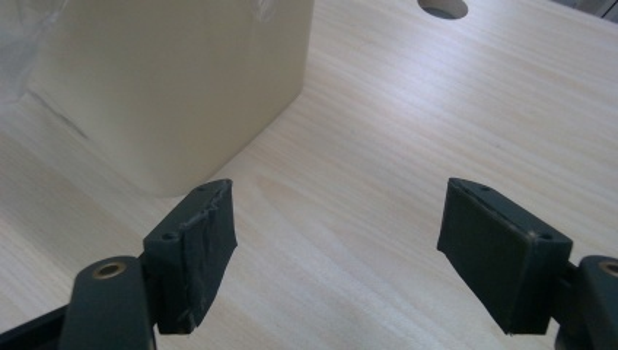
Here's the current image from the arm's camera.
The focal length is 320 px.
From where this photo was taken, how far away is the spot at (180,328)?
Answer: Roughly 7.0 centimeters from the viewpoint.
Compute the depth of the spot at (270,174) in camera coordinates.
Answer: 19.4 centimeters, roughly.
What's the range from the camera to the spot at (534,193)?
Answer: The spot at (534,193) sits about 20.0 centimeters away.
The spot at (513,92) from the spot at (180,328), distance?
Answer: approx 27.7 centimeters
